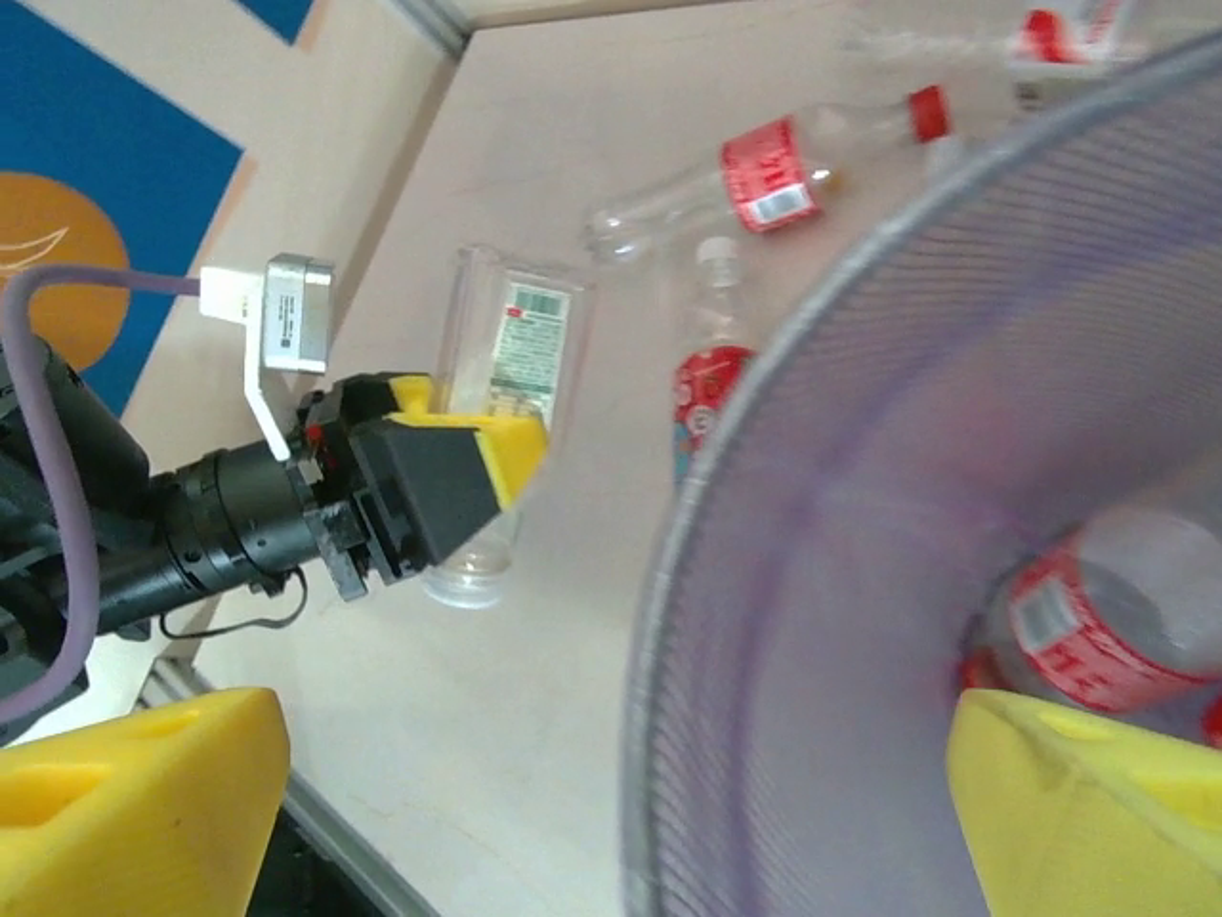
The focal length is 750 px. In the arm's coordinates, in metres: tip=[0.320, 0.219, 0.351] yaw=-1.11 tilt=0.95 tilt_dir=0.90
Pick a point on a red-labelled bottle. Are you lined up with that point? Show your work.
Red-labelled bottle: pixel (1070, 612)
Spot straight below the gripper: (965, 736)
Error right in the image ≈ 0.054 m
Error up in the image ≈ 0.039 m
Image right, in the arm's axes = (cos(yaw), sin(yaw)) = (cos(-1.11), sin(-1.11)) = (0.445, -0.896)
Image up, in the arm's axes = (-sin(yaw), cos(yaw)) = (0.896, 0.445)
Move = error right × image right + error up × image up = 0.054 × (0.445, -0.896) + 0.039 × (0.896, 0.445) = (0.059, -0.031) m
Target = tip + move = (0.320, 0.219) + (0.059, -0.031) = (0.379, 0.188) m
Distance to move = √(0.059² + (-0.031)²) = 0.067 m
Lined up (within 0.02 m)? 0.067 ≥ 0.02, so no
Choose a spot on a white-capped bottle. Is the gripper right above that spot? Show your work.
White-capped bottle: pixel (713, 375)
Spot straight below the gripper: (965, 736)
Error right in the image ≈ -0.100 m
Error up in the image ≈ 0.197 m
Image right, in the arm's axes = (cos(yaw), sin(yaw)) = (cos(-1.11), sin(-1.11)) = (0.445, -0.896)
Image up, in the arm's axes = (-sin(yaw), cos(yaw)) = (0.896, 0.445)
Move = error right × image right + error up × image up = -0.100 × (0.445, -0.896) + 0.197 × (0.896, 0.445) = (0.132, 0.177) m
Target = tip + move = (0.320, 0.219) + (0.132, 0.177) = (0.452, 0.396) m
Distance to move = √(0.132² + 0.177²) = 0.221 m
Lined up (within 0.02 m)? 0.221 ≥ 0.02, so no
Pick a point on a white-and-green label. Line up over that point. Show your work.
White-and-green label: pixel (512, 339)
Spot straight below the gripper: (965, 736)
Error right in the image ≈ -0.127 m
Error up in the image ≈ 0.154 m
Image right, in the arm's axes = (cos(yaw), sin(yaw)) = (cos(-1.11), sin(-1.11)) = (0.445, -0.896)
Image up, in the arm's axes = (-sin(yaw), cos(yaw)) = (0.896, 0.445)
Move = error right × image right + error up × image up = -0.127 × (0.445, -0.896) + 0.154 × (0.896, 0.445) = (0.081, 0.182) m
Target = tip + move = (0.320, 0.219) + (0.081, 0.182) = (0.401, 0.401) m
Distance to move = √(0.081² + 0.182²) = 0.199 m
Lined up before moving (within 0.02 m)? 0.199 ≥ 0.02, so no
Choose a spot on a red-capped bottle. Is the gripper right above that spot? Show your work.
Red-capped bottle: pixel (783, 172)
Spot straight below the gripper: (965, 736)
Error right in the image ≈ -0.048 m
Error up in the image ≈ 0.322 m
Image right, in the arm's axes = (cos(yaw), sin(yaw)) = (cos(-1.11), sin(-1.11)) = (0.445, -0.896)
Image up, in the arm's axes = (-sin(yaw), cos(yaw)) = (0.896, 0.445)
Move = error right × image right + error up × image up = -0.048 × (0.445, -0.896) + 0.322 × (0.896, 0.445) = (0.267, 0.186) m
Target = tip + move = (0.320, 0.219) + (0.267, 0.186) = (0.587, 0.405) m
Distance to move = √(0.267² + 0.186²) = 0.325 m
Lined up (within 0.02 m)? 0.325 ≥ 0.02, so no
